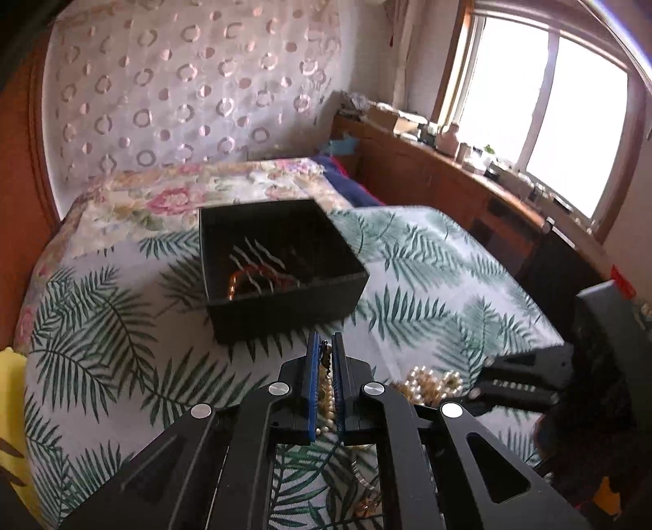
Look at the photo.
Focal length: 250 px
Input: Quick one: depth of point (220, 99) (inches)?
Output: 54.3 inches
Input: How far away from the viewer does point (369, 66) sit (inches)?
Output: 64.2 inches
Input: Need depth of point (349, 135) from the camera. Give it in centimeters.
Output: 183.6 centimeters
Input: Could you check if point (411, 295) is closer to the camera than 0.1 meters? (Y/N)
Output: N
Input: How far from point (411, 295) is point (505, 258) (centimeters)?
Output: 117.3 centimeters
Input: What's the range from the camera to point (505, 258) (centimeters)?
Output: 107.6 centimeters
